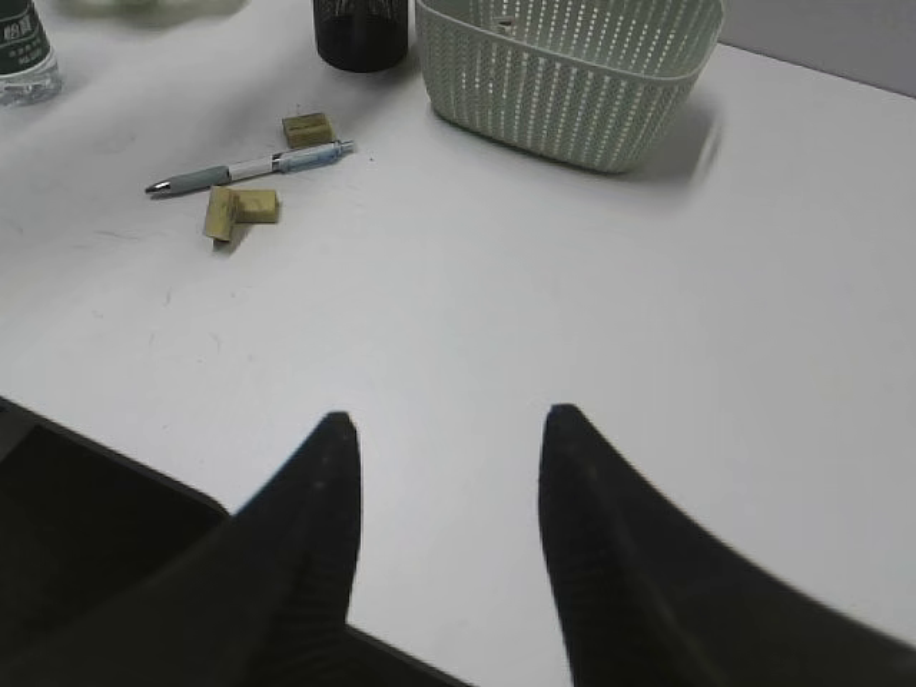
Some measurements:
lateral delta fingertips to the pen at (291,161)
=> left: 4.2 inches
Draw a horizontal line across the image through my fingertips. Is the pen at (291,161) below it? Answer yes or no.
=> no
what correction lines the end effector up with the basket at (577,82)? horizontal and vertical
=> right: 3.4 inches; up: 0.9 inches
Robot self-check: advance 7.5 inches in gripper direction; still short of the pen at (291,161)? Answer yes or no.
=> yes
